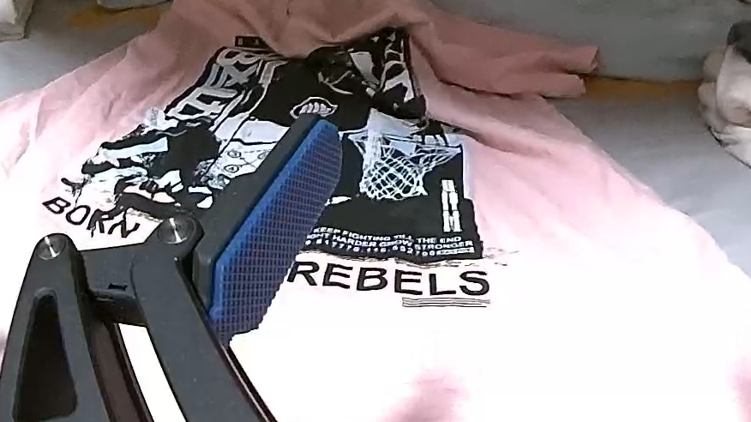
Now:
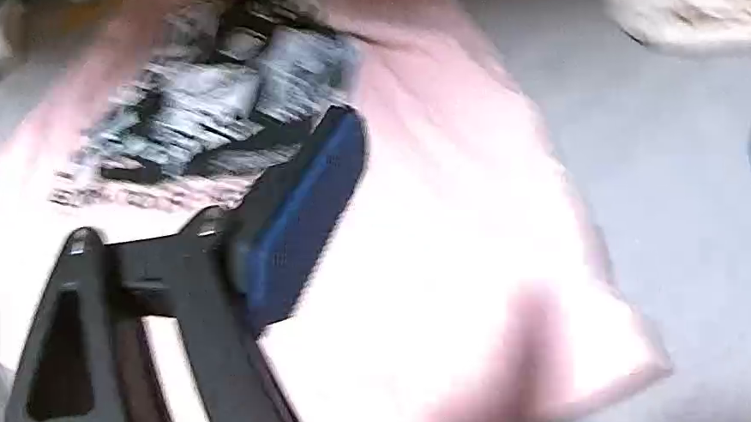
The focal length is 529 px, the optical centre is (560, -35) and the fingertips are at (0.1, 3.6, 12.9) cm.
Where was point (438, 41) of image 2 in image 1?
[568, 149]
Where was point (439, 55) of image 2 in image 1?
[570, 163]
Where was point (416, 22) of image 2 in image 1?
[530, 128]
